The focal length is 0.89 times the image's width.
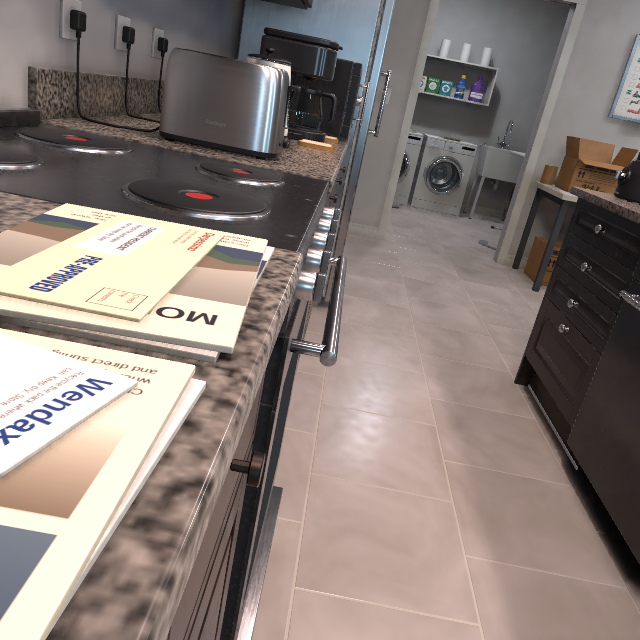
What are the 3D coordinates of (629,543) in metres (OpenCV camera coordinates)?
(0.835, 0.603, 1.557)

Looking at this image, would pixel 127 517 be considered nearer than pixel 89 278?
Yes

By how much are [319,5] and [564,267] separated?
63.05 inches

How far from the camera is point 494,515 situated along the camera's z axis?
5.737ft

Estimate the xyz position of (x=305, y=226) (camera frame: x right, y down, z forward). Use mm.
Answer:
(-19, -121, 745)

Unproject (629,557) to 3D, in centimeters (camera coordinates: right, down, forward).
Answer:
(90.3, 69.3, 168.4)

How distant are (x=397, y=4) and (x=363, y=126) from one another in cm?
219.7

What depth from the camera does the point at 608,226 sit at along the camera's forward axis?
2.087 meters

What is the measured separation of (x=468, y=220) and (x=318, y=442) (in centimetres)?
556.8

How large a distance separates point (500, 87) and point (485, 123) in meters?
0.440

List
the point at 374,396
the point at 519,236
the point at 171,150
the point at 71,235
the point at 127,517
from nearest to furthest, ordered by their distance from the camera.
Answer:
the point at 127,517 < the point at 71,235 < the point at 171,150 < the point at 374,396 < the point at 519,236

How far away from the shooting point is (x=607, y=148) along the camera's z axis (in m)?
4.461

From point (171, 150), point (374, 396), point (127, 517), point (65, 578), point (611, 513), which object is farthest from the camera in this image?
point (374, 396)

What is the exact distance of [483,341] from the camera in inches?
123.77

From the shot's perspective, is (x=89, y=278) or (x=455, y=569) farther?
(x=455, y=569)

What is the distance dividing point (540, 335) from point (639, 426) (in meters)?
0.934

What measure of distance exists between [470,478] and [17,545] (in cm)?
187.9

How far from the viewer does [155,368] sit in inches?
11.91

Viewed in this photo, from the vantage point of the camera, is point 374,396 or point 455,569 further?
point 374,396

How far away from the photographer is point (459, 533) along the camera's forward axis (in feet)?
5.391

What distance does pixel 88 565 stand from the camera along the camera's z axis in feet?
0.614

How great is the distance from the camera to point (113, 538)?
20.5 cm

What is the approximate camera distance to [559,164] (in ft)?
15.488
